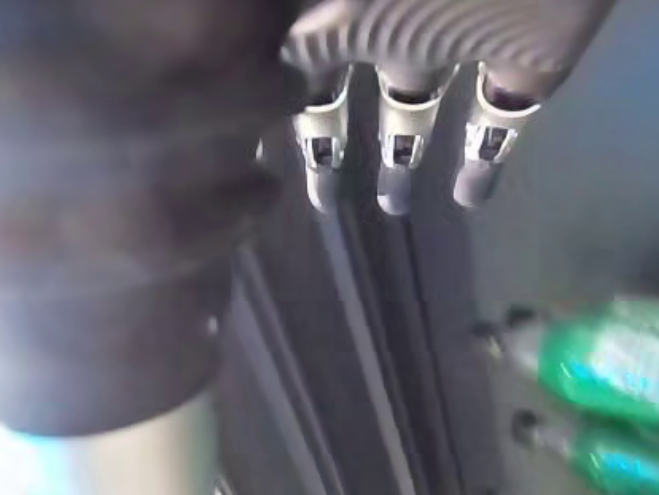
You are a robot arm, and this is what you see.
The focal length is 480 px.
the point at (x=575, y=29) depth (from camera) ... 0.077 metres
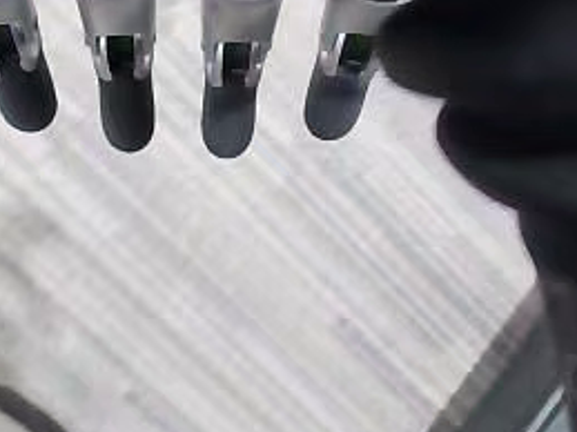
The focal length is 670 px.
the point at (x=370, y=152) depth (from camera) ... 0.692 metres
